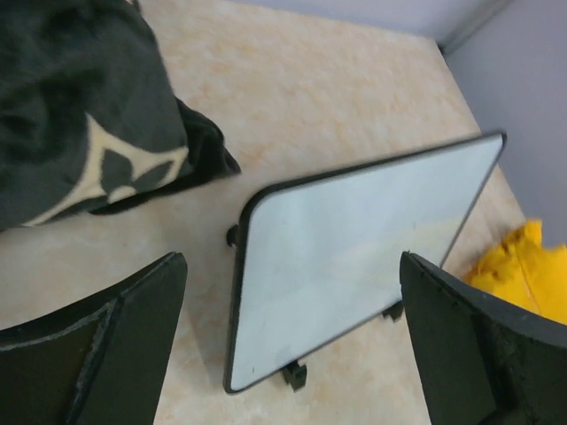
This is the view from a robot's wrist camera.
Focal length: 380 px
The distance from the camera to point (480, 234) is 62.5 centimetres.
Relative to the camera, point (263, 245) sits at a depth of 23.7 centimetres.
Point (284, 342) is at a depth of 32.8 centimetres.
The distance from the camera to point (34, 365) comes out to 6.4 centimetres.
